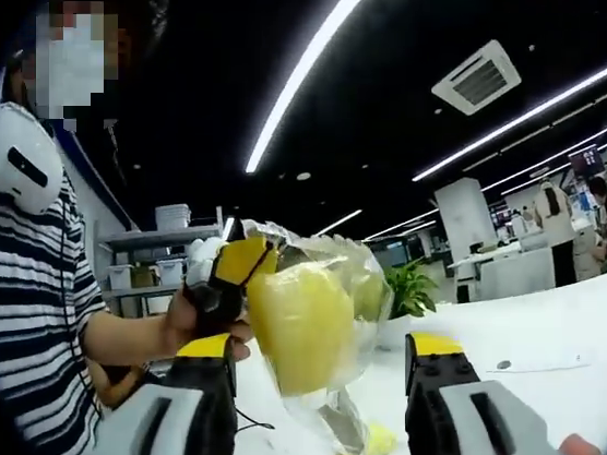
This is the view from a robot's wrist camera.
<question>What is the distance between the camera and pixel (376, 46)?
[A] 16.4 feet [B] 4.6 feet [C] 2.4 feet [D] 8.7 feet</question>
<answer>B</answer>
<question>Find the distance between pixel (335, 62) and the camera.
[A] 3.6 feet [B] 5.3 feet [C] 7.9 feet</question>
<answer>B</answer>
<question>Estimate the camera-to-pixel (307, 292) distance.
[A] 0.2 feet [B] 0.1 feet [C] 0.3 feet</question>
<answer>C</answer>
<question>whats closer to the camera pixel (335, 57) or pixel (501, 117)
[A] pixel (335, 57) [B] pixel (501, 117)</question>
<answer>A</answer>
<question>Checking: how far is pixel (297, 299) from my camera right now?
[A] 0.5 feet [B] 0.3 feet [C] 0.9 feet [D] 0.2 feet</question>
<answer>B</answer>
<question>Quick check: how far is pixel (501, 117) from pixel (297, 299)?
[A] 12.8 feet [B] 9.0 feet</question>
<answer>A</answer>
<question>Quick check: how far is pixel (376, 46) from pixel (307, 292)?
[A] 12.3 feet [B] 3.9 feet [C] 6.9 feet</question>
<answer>C</answer>
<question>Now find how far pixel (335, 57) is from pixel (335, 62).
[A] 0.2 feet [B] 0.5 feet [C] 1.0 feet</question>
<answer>A</answer>
